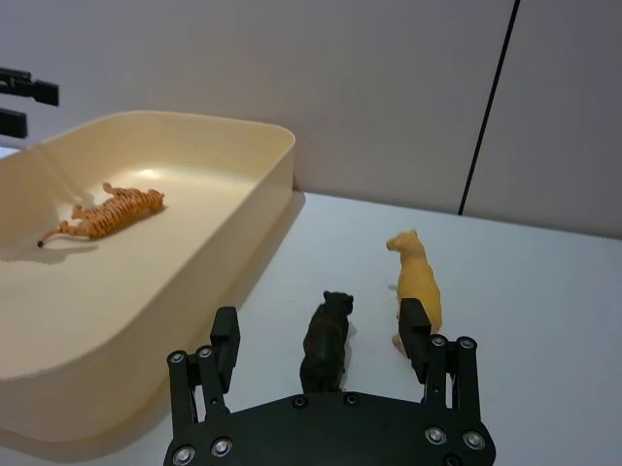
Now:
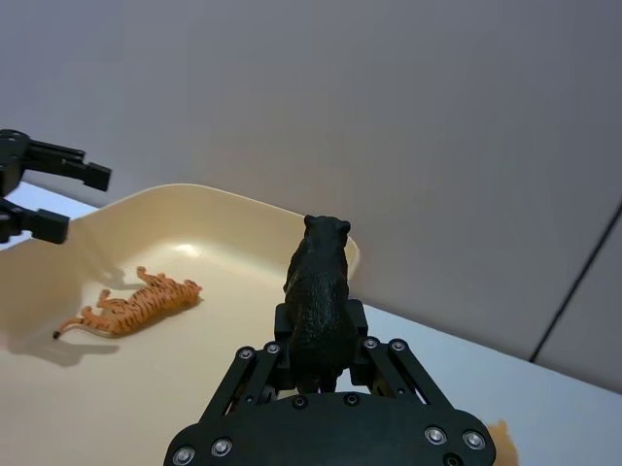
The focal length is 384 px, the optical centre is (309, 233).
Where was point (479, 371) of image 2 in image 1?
[412, 226]
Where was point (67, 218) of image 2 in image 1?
[24, 115]
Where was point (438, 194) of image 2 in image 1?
[354, 75]
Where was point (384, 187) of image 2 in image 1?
[308, 78]
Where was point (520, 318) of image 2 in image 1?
[442, 177]
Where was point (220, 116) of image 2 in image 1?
[154, 38]
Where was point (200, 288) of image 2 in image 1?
[163, 195]
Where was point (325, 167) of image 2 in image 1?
[255, 69]
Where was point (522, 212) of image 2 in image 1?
[424, 76]
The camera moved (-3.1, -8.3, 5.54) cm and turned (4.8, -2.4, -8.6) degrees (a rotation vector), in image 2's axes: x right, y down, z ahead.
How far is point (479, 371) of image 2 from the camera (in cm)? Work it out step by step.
Same point in image 1: (412, 226)
Lens distortion: small
With the camera's turn undone = (412, 226) rotated by (-4.8, 2.4, 8.6) degrees = (427, 275)
Shift in y = 275 - 371 = -96 px
Pixels from centre = 275 - 233 = 42 px
Depth = (focal length × move down - pixels from centre × move ahead) / shift = (384 × (-8.3) - 42 × 5.54) / (-96) = (-3187.2 - 232.68) / (-96) = -3419.88 / (-96) = 35.6 cm
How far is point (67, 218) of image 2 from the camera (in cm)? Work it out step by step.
Same point in image 1: (24, 115)
Lens distortion: small
With the camera's turn undone = (24, 115) rotated by (-4.8, 2.4, 8.6) degrees = (72, 115)
Shift in y = 115 - 218 = -103 px
Pixels from centre = 115 - 233 = -118 px
Depth = (focal length × move down - pixels from centre × move ahead) / shift = (384 × (-8.3) - (-118) × 5.54) / (-103) = (-3187.2 - (-653.72)) / (-103) = -2533.48 / (-103) = 24.6 cm
